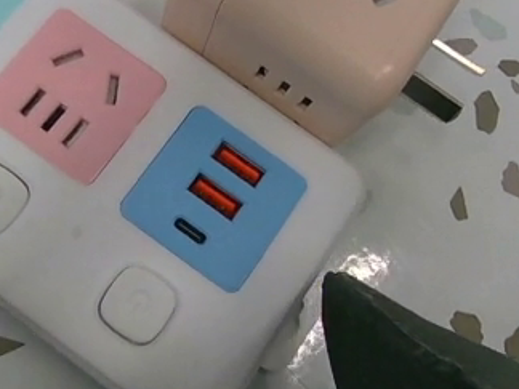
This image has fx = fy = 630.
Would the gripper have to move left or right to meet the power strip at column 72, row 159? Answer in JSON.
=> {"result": "left"}
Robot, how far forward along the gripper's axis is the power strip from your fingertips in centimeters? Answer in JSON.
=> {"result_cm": 2.1}
